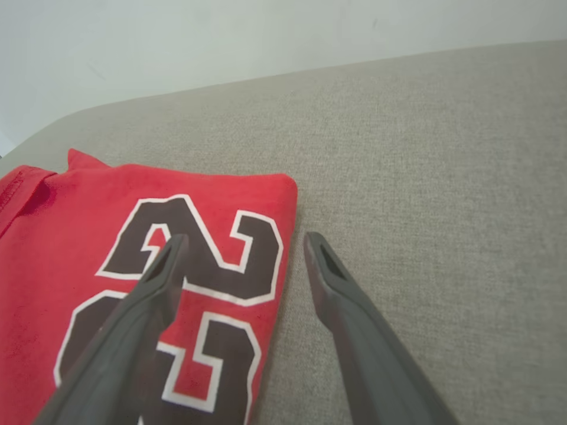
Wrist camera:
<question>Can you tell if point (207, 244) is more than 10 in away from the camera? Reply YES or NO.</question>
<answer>NO</answer>
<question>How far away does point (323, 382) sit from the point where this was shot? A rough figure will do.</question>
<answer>Roughly 4 in.</answer>
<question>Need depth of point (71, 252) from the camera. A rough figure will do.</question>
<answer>I'd say 5 in.</answer>
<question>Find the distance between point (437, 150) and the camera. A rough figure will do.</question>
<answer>Close to 7 in.</answer>
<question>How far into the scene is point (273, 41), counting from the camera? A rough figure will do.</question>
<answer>It's 20 in away.</answer>
